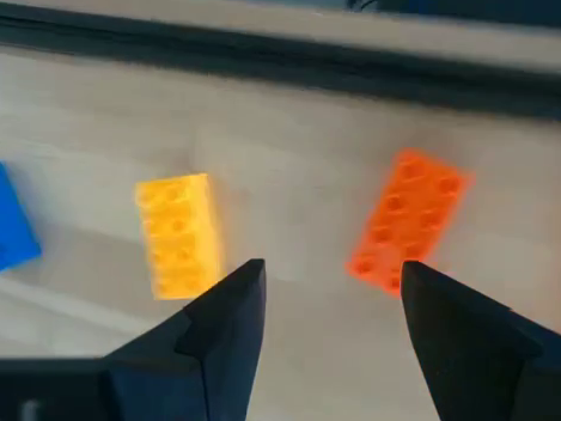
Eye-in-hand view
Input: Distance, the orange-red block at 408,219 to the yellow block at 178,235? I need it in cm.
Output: 11.4 centimeters
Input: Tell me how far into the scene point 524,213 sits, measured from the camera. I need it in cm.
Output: 17.3 centimeters
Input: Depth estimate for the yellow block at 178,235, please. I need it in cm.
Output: 20.3 centimeters
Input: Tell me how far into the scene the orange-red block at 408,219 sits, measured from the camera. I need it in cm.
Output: 17.0 centimeters
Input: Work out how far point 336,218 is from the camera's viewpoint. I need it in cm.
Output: 19.9 centimeters
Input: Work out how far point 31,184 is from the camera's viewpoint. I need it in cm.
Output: 24.9 centimeters
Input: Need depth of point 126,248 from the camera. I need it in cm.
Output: 23.8 centimeters
